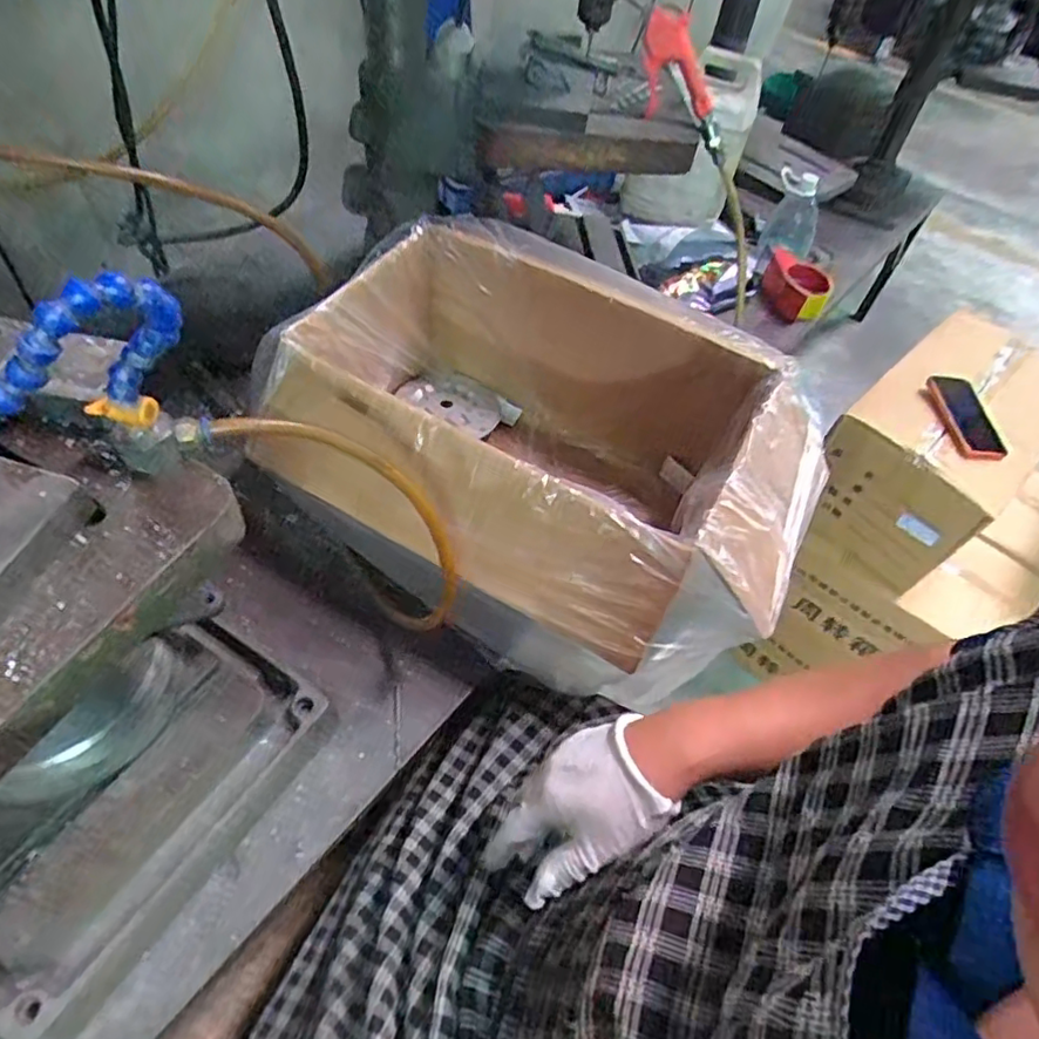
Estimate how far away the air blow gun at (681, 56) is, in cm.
81.2
